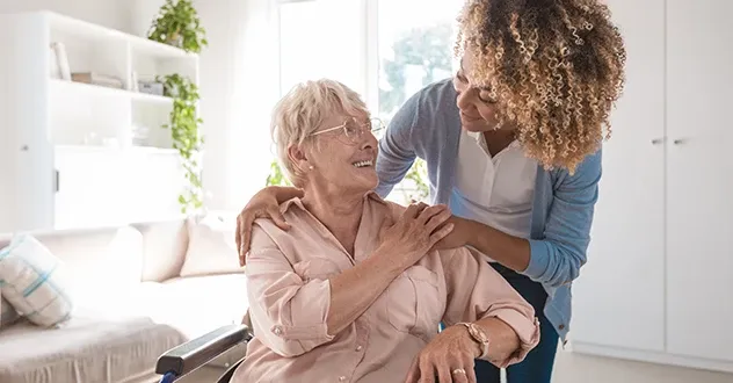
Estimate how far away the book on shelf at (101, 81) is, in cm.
430.9
